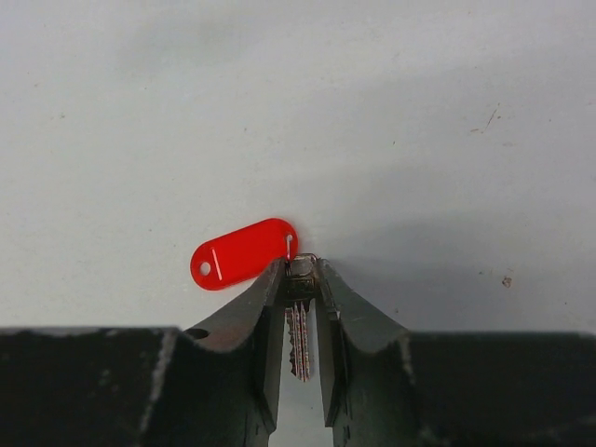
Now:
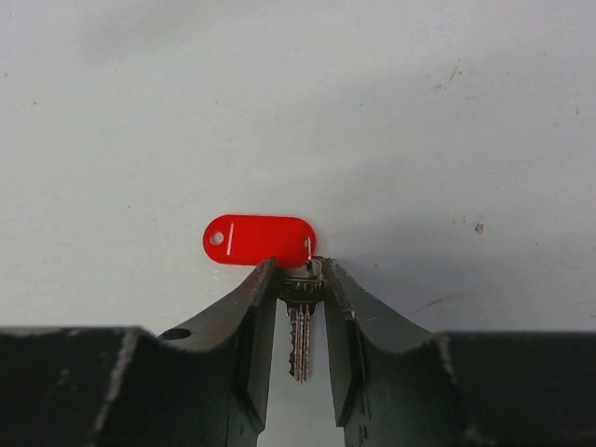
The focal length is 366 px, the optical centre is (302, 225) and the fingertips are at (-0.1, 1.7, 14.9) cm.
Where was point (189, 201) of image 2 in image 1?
[210, 228]
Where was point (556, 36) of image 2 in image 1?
out of view
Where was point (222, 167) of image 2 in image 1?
[245, 194]
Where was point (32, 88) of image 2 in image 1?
[61, 101]
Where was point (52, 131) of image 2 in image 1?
[78, 146]
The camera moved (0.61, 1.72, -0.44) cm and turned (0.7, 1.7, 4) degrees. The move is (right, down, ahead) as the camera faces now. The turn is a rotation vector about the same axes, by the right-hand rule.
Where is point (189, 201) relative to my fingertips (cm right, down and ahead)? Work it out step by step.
Match in image 1: (210, 228)
Lens distortion: small
With the camera's turn undone = (210, 228) rotated by (-0.7, -1.7, -4) degrees = (199, 239)
Parallax in y = 239 - 201 = 38 px
Pixels from centre = 239 - 225 = 14 px
Depth = (focal length * move down - pixels from centre * move ahead) / parallax = (366 * 1.72 - 14 * (-0.44)) / 38 = (629.52 - (-6.16)) / 38 = 635.68 / 38 = 16.7 cm
Right of the camera = (x - centre x) * depth / focal length = (189 - 302) * 16.7 / 366 = -5.2 cm
Down from the camera = (y - centre y) * depth / focal length = (201 - 225) * 16.7 / 366 = -1.1 cm
From the fingertips = (right, down, depth) - fingertips = (-5.2, -1.1, 16.7) - (-0.1, 1.7, 14.9) = (-5.1, -2.8, 1.8) cm
Would the fingertips close on that exact spot? no
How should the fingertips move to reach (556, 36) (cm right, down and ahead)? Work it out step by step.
Match in image 1: out of view, so can't triangulate
Depth by eye ~ 16.0 cm
Right of the camera ~ 11.3 cm
Down from the camera ~ -8.4 cm
From the fingertips = (right, down, depth) - fingertips = (11.3, -8.4, 16.0) - (-0.1, 1.7, 14.9) = (11.4, -10.1, 1.1) cm
Would the fingertips close on that exact spot? no
